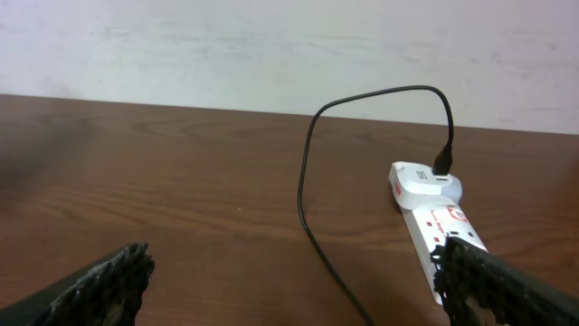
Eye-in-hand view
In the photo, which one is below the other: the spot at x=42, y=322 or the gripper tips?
the spot at x=42, y=322
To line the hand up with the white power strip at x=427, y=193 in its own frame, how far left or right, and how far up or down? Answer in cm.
15.2 centimeters right, 9.3 centimeters down
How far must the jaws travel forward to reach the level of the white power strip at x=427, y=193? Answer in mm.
206 millimeters
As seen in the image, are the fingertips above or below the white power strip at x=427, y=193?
below
